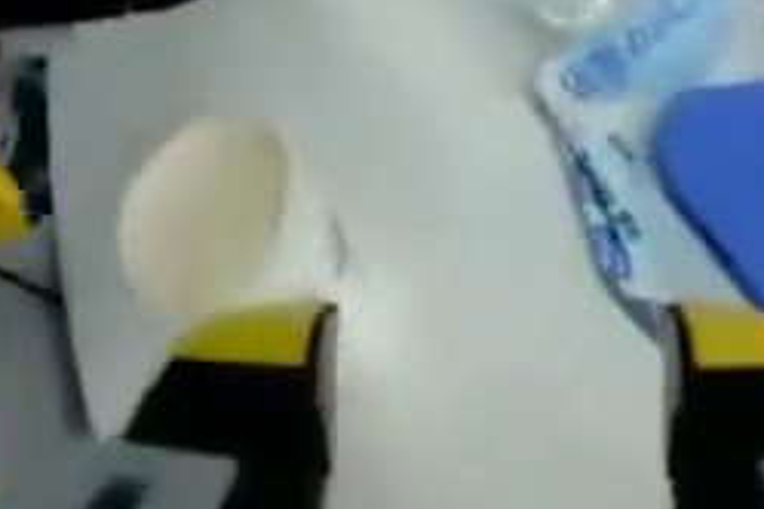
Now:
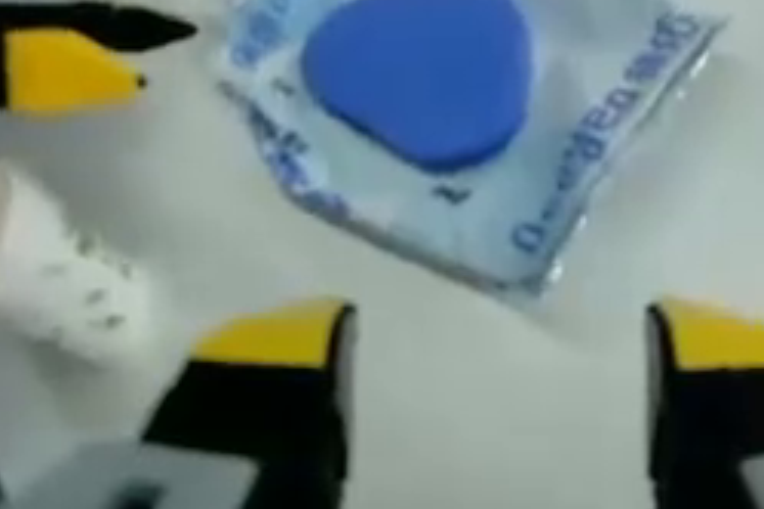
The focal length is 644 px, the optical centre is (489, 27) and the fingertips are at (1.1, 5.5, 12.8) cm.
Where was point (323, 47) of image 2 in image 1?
[686, 126]
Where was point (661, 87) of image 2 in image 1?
out of view
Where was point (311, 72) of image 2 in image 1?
[665, 148]
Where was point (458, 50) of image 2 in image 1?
out of view
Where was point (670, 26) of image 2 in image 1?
out of view
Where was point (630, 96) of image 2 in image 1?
out of view
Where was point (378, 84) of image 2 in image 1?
[743, 200]
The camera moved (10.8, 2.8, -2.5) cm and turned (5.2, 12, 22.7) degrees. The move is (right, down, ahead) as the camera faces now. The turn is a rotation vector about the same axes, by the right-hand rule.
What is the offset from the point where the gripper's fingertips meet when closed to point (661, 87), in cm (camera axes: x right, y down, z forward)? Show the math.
Same point in image 1: out of view, so can't triangulate
Depth: about 17.8 cm
Right of the camera: about 4.9 cm
Down from the camera: about 1.7 cm
Offset = (right, down, depth) - fingertips = (4.9, 1.7, 17.8) - (1.1, 5.5, 12.8) = (3.8, -3.8, 5.0) cm
Between the fingers? no
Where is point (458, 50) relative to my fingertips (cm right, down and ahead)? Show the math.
Same point in image 1: out of view, so can't triangulate
Depth: about 23.4 cm
Right of the camera = (x - centre x) * depth / focal length = (458 - 489) * 23.4 / 644 = -1.1 cm
Down from the camera = (y - centre y) * depth / focal length = (50 - 27) * 23.4 / 644 = 0.8 cm
Offset = (right, down, depth) - fingertips = (-1.1, 0.8, 23.4) - (1.1, 5.5, 12.8) = (-2.2, -4.7, 10.6) cm
Between the fingers? no
